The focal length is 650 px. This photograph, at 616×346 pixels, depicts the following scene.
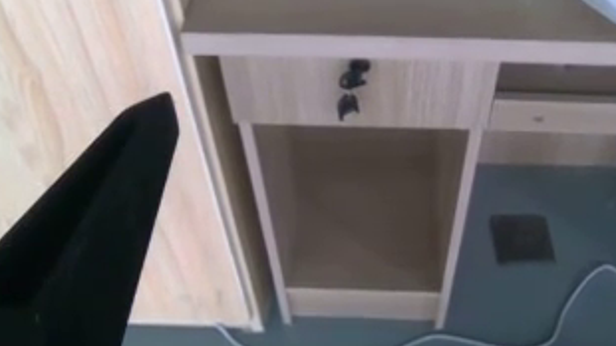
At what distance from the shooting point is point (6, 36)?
65.6cm

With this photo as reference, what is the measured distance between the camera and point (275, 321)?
1.159 m

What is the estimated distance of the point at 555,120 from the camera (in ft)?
2.334

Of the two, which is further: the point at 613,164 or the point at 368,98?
the point at 613,164

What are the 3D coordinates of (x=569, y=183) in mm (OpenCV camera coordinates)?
(528, 23, 1281)

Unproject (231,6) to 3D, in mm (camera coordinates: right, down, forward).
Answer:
(-77, -169, 664)

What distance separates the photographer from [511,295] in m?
1.159

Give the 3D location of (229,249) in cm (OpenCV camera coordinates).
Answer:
(-10.7, 10.6, 92.4)

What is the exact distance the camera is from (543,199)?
1.264 meters

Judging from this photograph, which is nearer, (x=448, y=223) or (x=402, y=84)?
(x=402, y=84)

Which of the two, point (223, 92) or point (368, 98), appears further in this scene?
point (223, 92)

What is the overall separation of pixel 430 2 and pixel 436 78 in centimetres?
7.9

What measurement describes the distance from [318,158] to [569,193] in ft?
1.668

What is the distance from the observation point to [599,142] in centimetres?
124.9

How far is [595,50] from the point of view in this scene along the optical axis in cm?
61.3

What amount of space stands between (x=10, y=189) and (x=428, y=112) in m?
0.523

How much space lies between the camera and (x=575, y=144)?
4.144 ft

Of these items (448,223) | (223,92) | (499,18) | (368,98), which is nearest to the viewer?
(499,18)

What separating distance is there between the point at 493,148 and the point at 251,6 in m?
0.767

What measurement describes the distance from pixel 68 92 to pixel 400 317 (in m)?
0.686

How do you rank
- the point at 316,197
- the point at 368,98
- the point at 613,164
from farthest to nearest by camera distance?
the point at 613,164, the point at 316,197, the point at 368,98

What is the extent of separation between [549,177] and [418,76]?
0.729 meters

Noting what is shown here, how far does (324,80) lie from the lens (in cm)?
68.6
